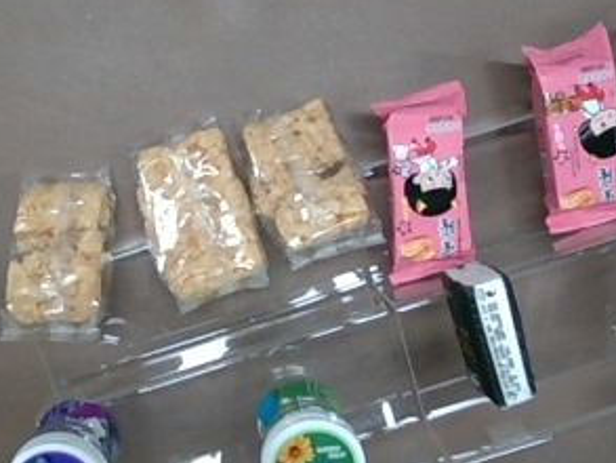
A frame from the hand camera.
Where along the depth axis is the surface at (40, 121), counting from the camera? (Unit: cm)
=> 55.8
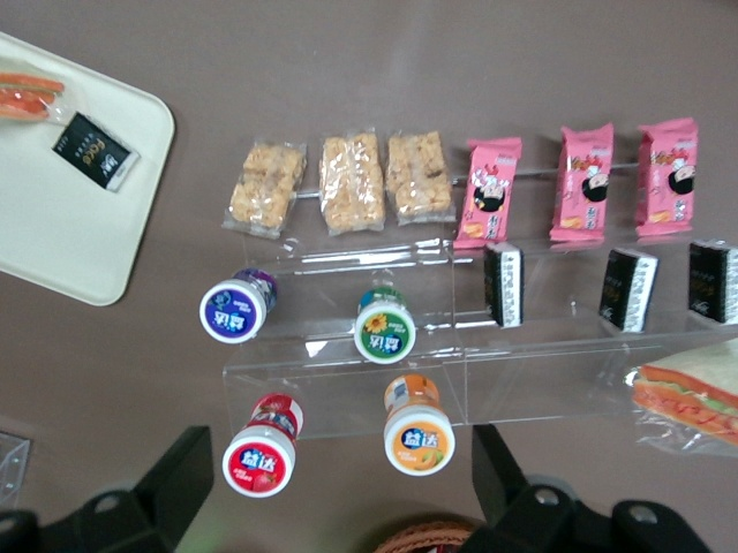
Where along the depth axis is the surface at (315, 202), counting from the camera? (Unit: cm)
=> 53.8
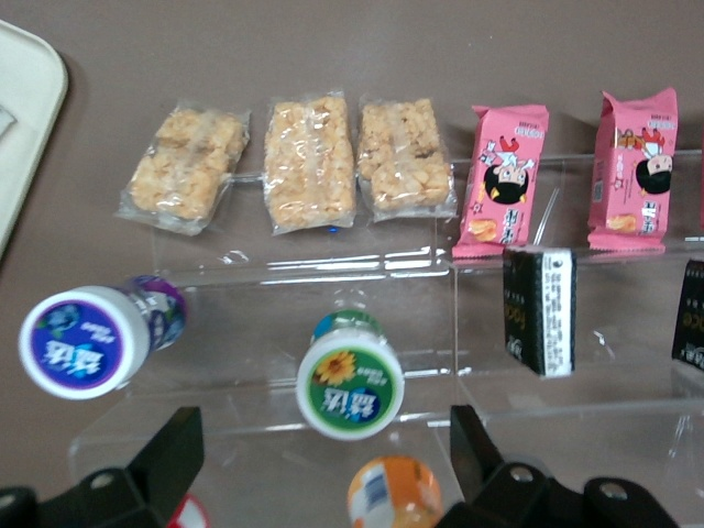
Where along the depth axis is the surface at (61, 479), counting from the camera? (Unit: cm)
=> 38.3
